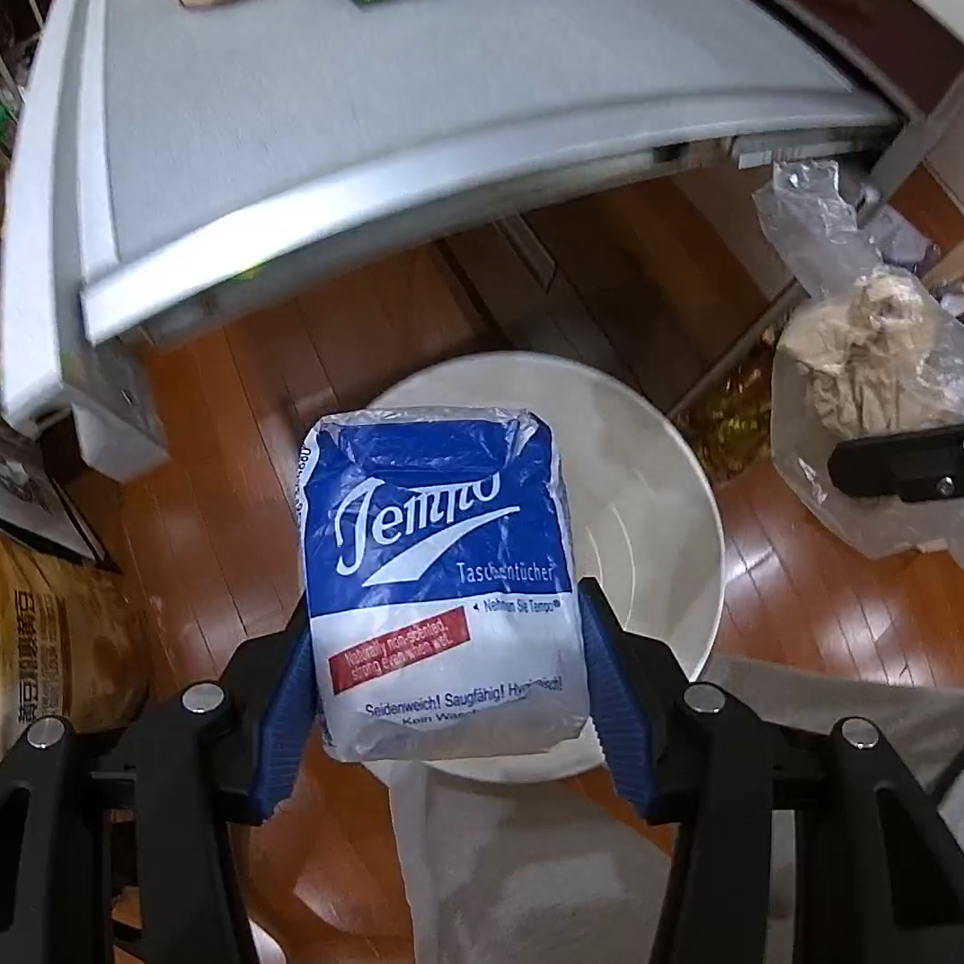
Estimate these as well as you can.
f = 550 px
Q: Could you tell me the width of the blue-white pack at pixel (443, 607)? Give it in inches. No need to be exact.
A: Close to 2 inches.
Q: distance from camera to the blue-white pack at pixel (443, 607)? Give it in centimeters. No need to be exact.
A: The depth is 10 centimeters.
